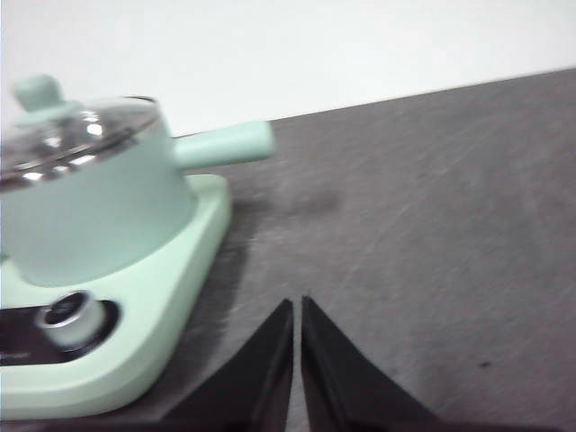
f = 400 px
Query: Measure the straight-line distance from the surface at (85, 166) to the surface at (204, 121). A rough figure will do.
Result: Best guess: 50 cm.
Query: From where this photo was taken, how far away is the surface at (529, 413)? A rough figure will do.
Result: That's 21 cm.
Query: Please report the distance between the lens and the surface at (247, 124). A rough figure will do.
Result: Roughly 32 cm.
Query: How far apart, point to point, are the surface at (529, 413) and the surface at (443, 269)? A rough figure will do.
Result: I get 12 cm.
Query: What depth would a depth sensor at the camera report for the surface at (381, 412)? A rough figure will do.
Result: Roughly 7 cm.
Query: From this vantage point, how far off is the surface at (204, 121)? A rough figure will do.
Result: The depth is 74 cm.
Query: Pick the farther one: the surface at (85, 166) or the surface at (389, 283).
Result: My answer is the surface at (389, 283).
